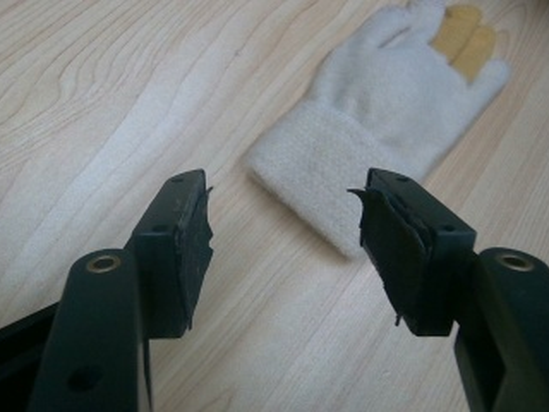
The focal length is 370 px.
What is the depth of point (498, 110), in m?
0.238
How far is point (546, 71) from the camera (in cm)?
26.1
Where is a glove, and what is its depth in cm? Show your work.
Position in the image: (390, 105)
Opposite edges: (320, 67), (435, 163)
Apparent span = sqrt((435 - 320)^2 + (163 - 67)^2) = 150 px
Physical span: about 8.3 cm
Distance = focal length * physical span / apparent span = 370 * 8.3 / 150 = 20.5 cm
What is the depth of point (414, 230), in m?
0.082
